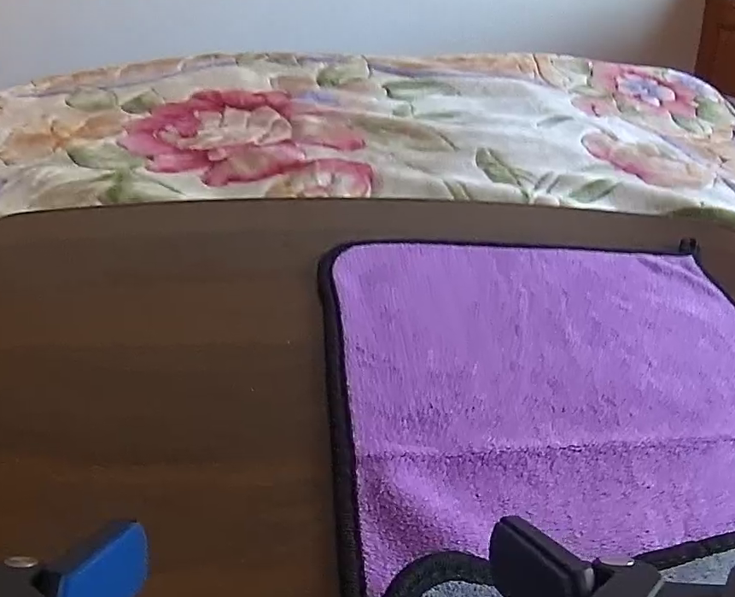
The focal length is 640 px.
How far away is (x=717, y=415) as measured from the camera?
29.0 centimetres

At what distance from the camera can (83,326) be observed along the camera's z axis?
0.323m

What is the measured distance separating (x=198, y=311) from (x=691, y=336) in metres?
0.288

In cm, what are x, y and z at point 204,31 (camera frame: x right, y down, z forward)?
(-39.7, -68.8, 147.9)

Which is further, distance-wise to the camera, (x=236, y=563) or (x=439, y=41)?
(x=439, y=41)

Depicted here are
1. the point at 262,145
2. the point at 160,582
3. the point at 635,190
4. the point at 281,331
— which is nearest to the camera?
the point at 160,582

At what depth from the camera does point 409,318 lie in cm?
33.7

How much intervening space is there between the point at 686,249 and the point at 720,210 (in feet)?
0.443

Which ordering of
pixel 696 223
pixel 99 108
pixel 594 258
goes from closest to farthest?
pixel 594 258 → pixel 696 223 → pixel 99 108

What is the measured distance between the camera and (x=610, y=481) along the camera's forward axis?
0.250 metres

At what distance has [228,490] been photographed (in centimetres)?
23.7

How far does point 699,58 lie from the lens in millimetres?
1628

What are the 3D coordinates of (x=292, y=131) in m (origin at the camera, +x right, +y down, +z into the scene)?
(-0.076, -0.176, 0.651)

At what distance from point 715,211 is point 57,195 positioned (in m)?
0.597

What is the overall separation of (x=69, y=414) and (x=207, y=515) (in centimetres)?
9.1

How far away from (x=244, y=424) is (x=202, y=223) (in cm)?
20.4

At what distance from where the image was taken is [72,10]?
1.385m

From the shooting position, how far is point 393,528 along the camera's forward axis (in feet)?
0.724

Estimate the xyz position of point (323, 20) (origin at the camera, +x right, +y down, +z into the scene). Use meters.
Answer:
(-0.100, -0.712, 1.510)

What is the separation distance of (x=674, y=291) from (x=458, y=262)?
149 mm

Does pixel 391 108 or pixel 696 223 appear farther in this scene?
pixel 391 108

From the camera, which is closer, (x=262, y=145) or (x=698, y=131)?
(x=262, y=145)

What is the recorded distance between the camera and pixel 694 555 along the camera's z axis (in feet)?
0.695
